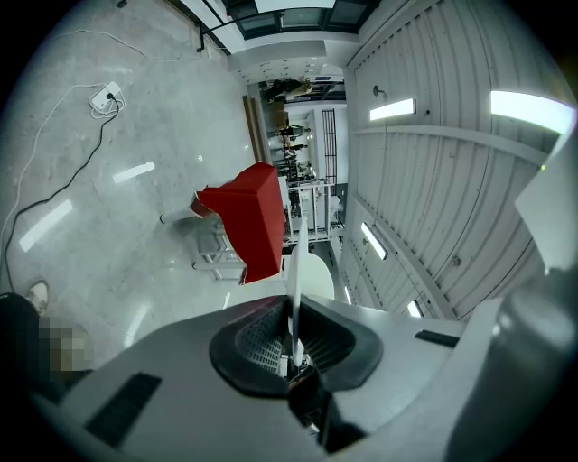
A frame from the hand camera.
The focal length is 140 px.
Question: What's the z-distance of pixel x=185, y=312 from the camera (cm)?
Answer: 74.3 cm

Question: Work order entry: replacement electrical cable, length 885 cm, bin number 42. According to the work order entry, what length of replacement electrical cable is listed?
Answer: 885 cm

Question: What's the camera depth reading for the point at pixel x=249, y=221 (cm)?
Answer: 60.6 cm

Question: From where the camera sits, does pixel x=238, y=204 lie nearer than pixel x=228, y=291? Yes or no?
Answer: yes

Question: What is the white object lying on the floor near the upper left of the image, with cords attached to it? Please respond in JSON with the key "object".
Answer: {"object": "power strip"}

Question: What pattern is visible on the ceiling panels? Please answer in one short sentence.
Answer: The ceiling panels have a pattern of parallel ridged lines.

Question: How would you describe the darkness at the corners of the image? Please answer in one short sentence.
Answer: The corners are black, as the wide-angle lens produces a rounded field of view.

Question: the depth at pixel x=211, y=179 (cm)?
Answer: 125.9 cm

